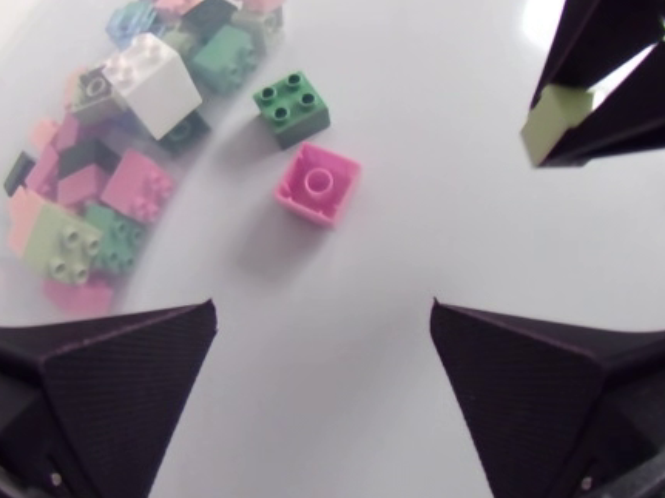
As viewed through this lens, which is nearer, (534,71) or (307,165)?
(307,165)

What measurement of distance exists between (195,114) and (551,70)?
0.17 metres

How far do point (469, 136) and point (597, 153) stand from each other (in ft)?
0.32

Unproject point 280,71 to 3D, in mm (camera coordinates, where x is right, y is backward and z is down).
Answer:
(-33, -199, -111)

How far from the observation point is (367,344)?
0.17 m

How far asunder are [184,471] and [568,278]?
0.789 ft

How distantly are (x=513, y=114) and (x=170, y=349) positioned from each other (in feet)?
0.70

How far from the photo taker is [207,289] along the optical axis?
0.577 ft

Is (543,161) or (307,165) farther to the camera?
(307,165)

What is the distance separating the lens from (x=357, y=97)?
191mm

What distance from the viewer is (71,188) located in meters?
0.15

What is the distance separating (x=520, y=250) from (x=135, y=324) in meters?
0.18

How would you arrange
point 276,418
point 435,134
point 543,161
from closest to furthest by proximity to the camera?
1. point 543,161
2. point 276,418
3. point 435,134

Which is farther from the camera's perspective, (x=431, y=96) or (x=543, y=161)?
(x=431, y=96)

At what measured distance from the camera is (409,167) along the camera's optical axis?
0.18m

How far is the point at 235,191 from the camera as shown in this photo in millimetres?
185

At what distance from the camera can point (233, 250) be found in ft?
0.59

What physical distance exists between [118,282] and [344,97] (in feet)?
0.55

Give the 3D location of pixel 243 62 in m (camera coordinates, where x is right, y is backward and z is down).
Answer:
(-0.052, -0.177, -0.107)

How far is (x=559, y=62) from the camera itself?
0.318 ft

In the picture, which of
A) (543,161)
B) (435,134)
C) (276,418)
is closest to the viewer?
(543,161)

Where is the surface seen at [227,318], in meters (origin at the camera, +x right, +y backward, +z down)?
(-0.054, -0.173, 0.036)

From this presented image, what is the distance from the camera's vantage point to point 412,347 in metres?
0.16
